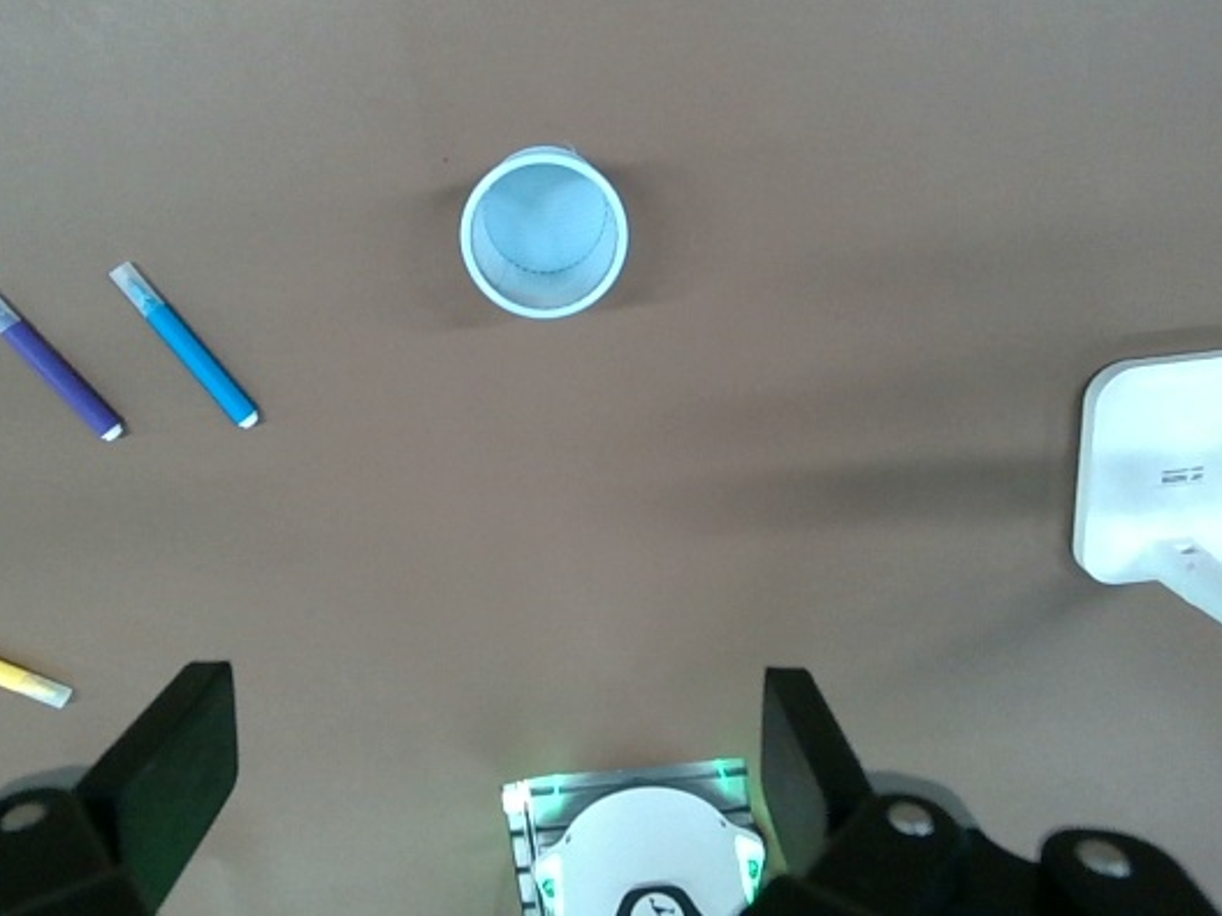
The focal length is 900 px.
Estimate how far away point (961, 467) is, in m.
0.638
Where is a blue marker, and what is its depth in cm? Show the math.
Location: (154, 307)
Endpoints: (119, 267), (255, 425)
Apparent size = sqrt((255 - 119)^2 + (425 - 267)^2) = 208 px
Real size ≈ 13.5 cm
Distance from the camera = focal length * real size / apparent size = 900 * 13.5 / 208 = 58.4 cm
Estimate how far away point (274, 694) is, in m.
0.688
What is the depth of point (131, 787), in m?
0.113
